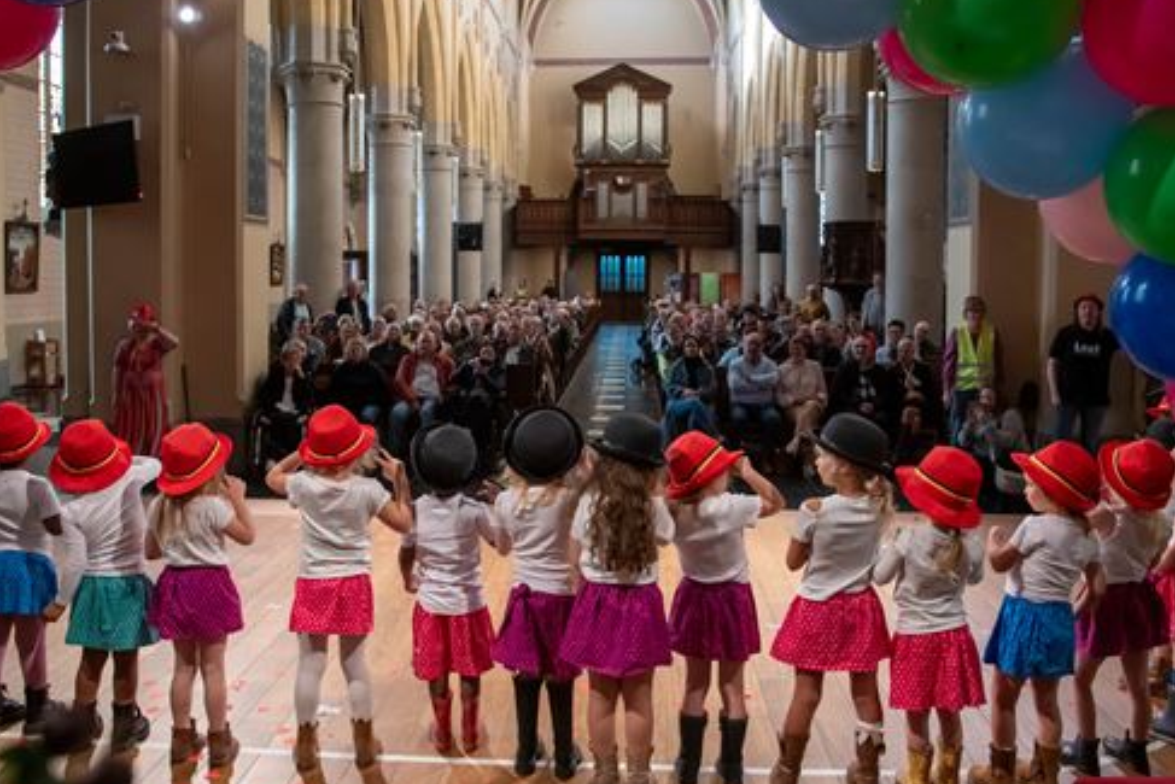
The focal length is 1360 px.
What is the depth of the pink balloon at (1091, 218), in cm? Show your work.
Endpoints: (1081, 187), (1117, 266)
Real span ~ 24.1 cm
Span in the image = sqrt((1117 - 1081)**2 + (266 - 187)**2) = 87 px
Distance = focal length * real span / span in the image = 1360 * 24.1 / 87 = 376.7 cm
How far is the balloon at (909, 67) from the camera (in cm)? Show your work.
Endpoints: (883, 33), (949, 96)
Real span ~ 27.3 cm
Span in the image = sqrt((949 - 883)**2 + (96 - 33)**2) = 91 px
Distance = focal length * real span / span in the image = 1360 * 27.3 / 91 = 408.0 cm
